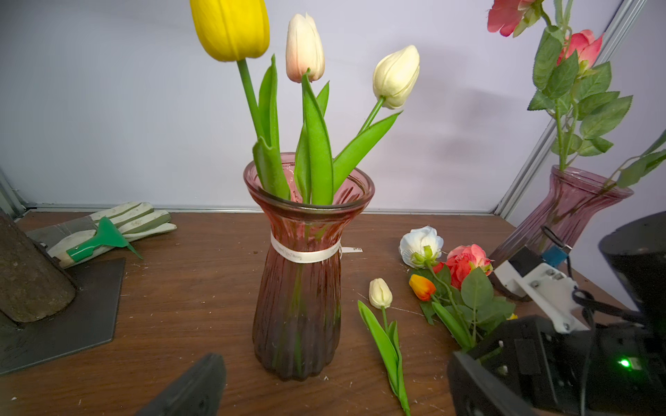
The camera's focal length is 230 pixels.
Seen from the wrist camera, the cream tulip seen at 396,71 sits off the gripper axis vertically, at 11cm up.
The side-to-side move that centers the gripper on the orange tulip seen at 421,285 is 15cm right.
The axial distance from the jaws to the cream tulip seen at 396,71 is 16cm.
